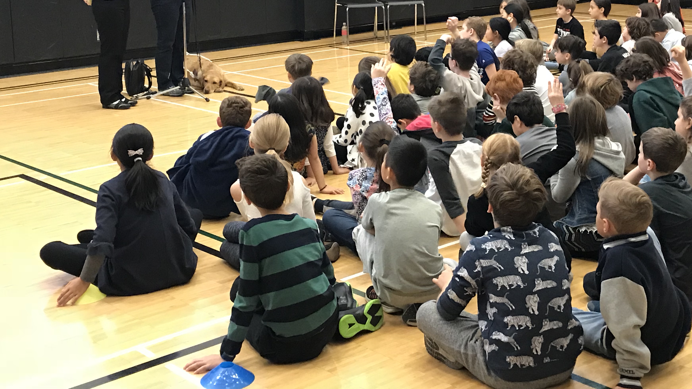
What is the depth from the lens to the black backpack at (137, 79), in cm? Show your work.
Edges: (133, 59), (133, 96)
True size parallel to the image plane ≈ 35.3 cm
Apparent size = 96 - 59 = 37 px
Focal length ≈ 870 px
Depth = focal length * true size / apparent size = 870 * 35.3 / 37 = 830.0 cm
